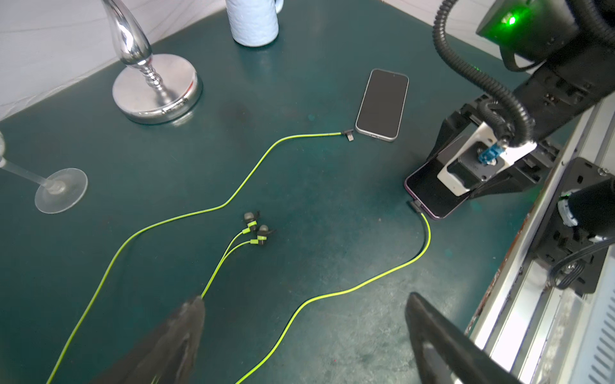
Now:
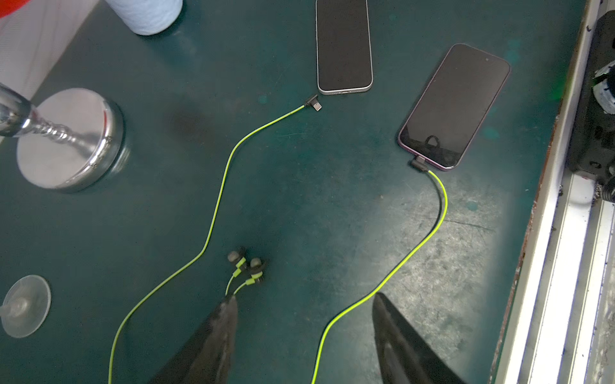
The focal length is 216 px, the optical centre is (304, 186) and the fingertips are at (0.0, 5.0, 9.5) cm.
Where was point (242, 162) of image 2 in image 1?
[279, 153]
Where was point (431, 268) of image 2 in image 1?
[404, 289]
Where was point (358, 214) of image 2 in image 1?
[357, 225]
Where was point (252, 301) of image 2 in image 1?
[249, 258]
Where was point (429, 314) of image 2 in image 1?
[392, 326]
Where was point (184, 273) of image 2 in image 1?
[202, 215]
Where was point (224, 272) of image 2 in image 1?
[234, 228]
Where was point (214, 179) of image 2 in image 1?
[253, 157]
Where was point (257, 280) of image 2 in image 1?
[260, 241]
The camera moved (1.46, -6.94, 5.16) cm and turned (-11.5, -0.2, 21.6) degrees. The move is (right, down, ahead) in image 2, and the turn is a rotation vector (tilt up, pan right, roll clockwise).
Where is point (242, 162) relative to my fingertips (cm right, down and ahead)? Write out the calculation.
In image 1: (279, 153)
Lens distortion: small
Without the rotation = (279, 153) rotated by (11.5, 0.2, -21.6) degrees = (259, 120)
Shift in y = 120 - 162 = -42 px
Pixels from centre = 120 - 186 = -66 px
Depth = (focal length * move down - pixels from centre * move ahead) / shift = (216 * (-6.94) - (-66) * 5.16) / (-42) = (-1499.04 - (-340.56)) / (-42) = -1158.48 / (-42) = 27.6 cm
Right of the camera ≈ -7.9 cm
Down from the camera ≈ -2.8 cm
From the fingertips = (right, down, depth) - fingertips = (-7.9, -2.8, 27.6) - (0.0, 5.0, 9.5) = (-7.9, -7.8, 18.1) cm
Between the fingers? no
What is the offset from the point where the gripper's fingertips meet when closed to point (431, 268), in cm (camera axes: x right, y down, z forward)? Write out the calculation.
In image 1: (404, 289)
Lens distortion: small
Without the rotation = (404, 289) rotated by (11.5, 0.2, -21.6) degrees = (421, 200)
Shift in y = 200 - 268 = -68 px
Pixels from centre = 200 - 186 = 14 px
Depth = (focal length * move down - pixels from centre * move ahead) / shift = (216 * (-6.94) - 14 * 5.16) / (-68) = (-1499.04 - 72.24) / (-68) = -1571.28 / (-68) = 23.1 cm
Right of the camera ≈ 13.7 cm
Down from the camera ≈ 8.3 cm
From the fingertips = (right, down, depth) - fingertips = (13.7, 8.3, 23.1) - (0.0, 5.0, 9.5) = (13.7, 3.3, 13.6) cm
Between the fingers? no
